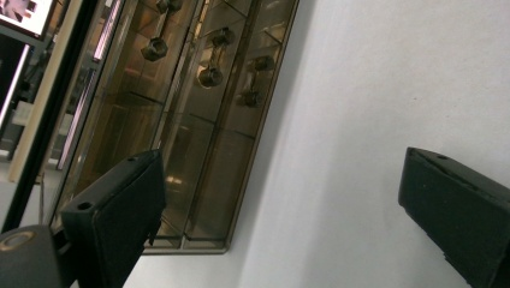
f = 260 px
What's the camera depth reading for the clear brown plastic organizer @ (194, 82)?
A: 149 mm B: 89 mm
A
